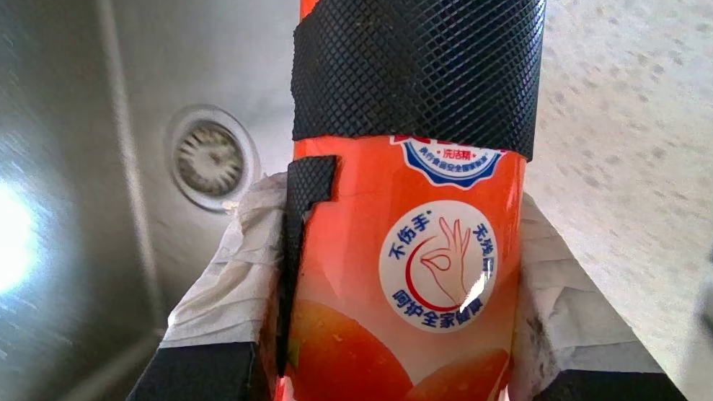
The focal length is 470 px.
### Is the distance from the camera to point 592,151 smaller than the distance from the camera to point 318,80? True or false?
false

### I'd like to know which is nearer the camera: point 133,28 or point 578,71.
point 578,71

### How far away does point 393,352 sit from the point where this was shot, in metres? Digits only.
0.096

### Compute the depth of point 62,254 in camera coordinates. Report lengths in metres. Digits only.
0.470

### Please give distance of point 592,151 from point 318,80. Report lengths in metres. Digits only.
0.122

